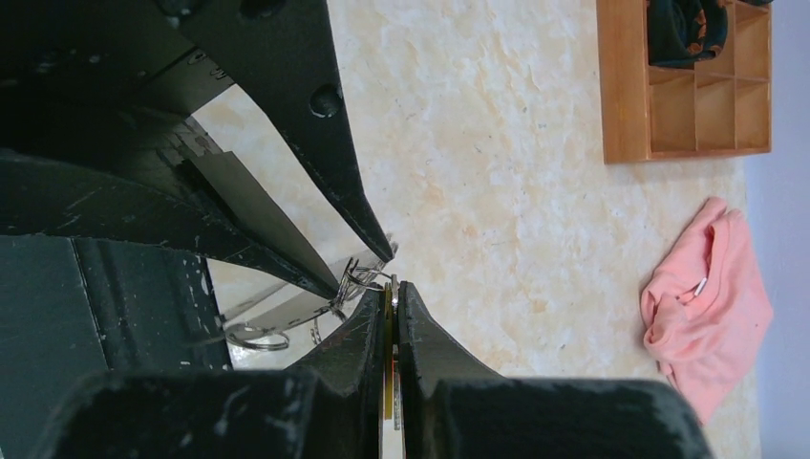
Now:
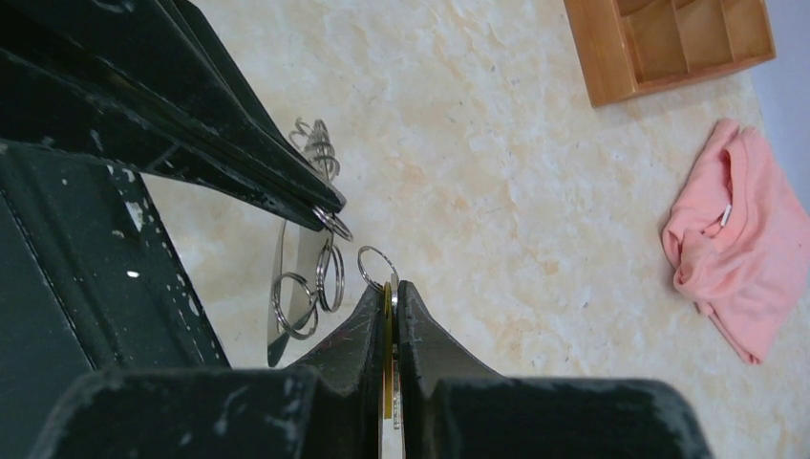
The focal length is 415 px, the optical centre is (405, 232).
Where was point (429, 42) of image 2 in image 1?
[472, 73]
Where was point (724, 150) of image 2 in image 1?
[710, 226]
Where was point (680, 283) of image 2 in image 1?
[650, 342]
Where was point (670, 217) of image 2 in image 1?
[651, 279]
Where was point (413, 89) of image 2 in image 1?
[449, 114]
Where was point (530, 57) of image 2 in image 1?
[559, 106]
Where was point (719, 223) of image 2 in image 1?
[693, 292]
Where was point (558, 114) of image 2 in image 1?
[573, 164]
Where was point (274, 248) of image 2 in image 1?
hidden
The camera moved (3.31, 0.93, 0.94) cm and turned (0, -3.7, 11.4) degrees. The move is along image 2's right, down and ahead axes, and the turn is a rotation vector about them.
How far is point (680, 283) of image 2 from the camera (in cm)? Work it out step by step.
Match in image 1: (650, 342)
Lens distortion: small
With the camera's turn undone = (650, 342) rotated by (0, 3.7, -11.4) degrees = (705, 291)
Parallax in x = 705 - 680 = 25 px
Pixels from centre = 705 - 405 = 300 px
Depth = (focal length · move right - pixels from centre · move ahead) / parallax = (415 · 3.31 - 300 · 0.94) / 25 = (1373.65 - 282) / 25 = 1091.65 / 25 = 43.7 cm
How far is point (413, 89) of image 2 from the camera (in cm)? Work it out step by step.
Match in image 1: (449, 114)
Lens distortion: small
With the camera's turn undone = (449, 114) rotated by (0, 3.7, -11.4) degrees = (452, 104)
Parallax in x = 452 - 413 = 39 px
Pixels from centre = 452 - 405 = 47 px
Depth = (focal length · move right - pixels from centre · move ahead) / parallax = (415 · 3.31 - 47 · 0.94) / 39 = (1373.65 - 44.18) / 39 = 1329.47 / 39 = 34.1 cm
